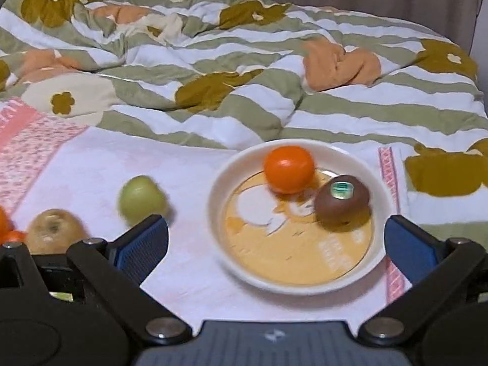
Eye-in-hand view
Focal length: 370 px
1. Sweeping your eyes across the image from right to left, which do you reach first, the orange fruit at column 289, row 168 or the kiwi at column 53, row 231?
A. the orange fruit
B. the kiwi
A. the orange fruit
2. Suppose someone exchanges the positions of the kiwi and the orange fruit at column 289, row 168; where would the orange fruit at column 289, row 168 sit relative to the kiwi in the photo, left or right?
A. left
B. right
A. left
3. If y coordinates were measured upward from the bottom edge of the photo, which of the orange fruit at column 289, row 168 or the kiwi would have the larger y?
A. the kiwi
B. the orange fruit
B. the orange fruit
